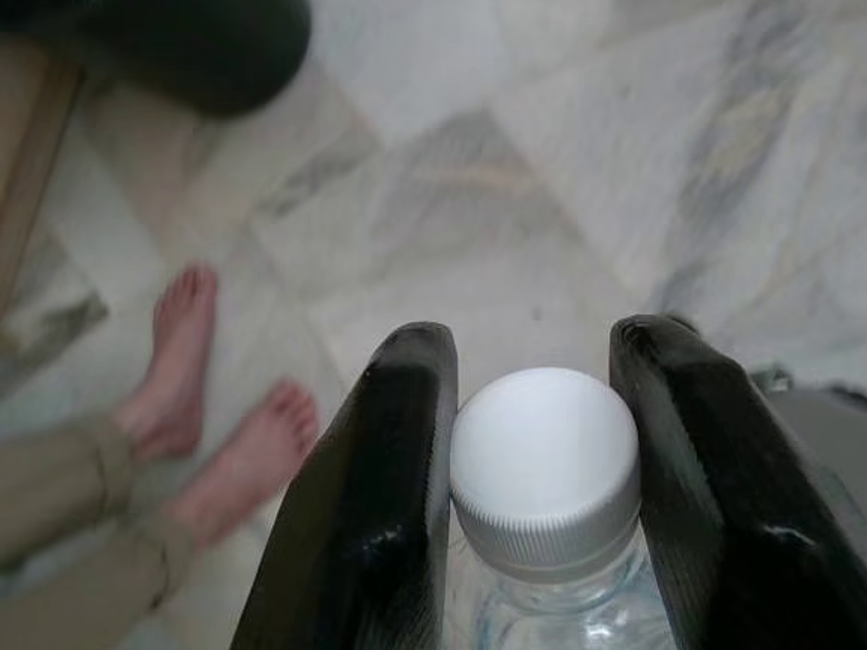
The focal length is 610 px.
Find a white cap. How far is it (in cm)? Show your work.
Position in the image: (544, 440)
Opposite edges: (545, 369), (545, 583)
Size in pixels = 583 - 369 = 214 px
Real size ~ 2.9 cm
Depth = focal length * real size / size in pixels = 610 * 2.9 / 214 = 8.3 cm
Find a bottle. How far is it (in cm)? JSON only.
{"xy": [550, 567], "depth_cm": 7.9}
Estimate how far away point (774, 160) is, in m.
0.603
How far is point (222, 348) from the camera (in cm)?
74.9
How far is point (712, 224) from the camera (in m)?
0.610
